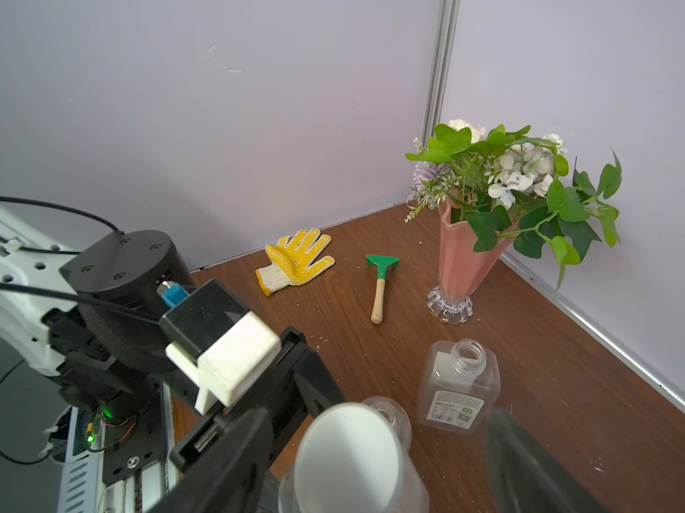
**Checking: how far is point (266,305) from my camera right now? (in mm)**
around 607 millimetres

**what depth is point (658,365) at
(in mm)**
around 461 millimetres

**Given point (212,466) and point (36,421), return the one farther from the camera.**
point (36,421)

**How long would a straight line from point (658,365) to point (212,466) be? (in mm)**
around 705 millimetres

